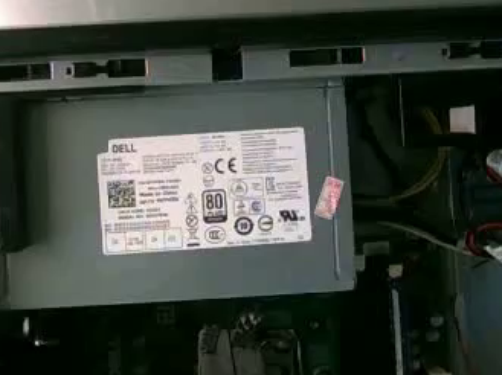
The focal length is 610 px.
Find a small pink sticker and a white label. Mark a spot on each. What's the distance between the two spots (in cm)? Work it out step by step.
Small pink sticker: pixel (327, 201), depth ≈ 22.5 cm
White label: pixel (212, 189), depth ≈ 22.4 cm
Gap across the image ≈ 4.3 cm
Depth gap = 22.5 - 22.4 = 0.1 cm
Straight-line distance = sqrt(gap across the image^2 + depth gap^2) = sqrt(4.3^2 + 0.1^2) = 4.3 cm
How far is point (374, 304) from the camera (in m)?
0.36
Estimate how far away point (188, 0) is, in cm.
38.3
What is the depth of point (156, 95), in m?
0.22
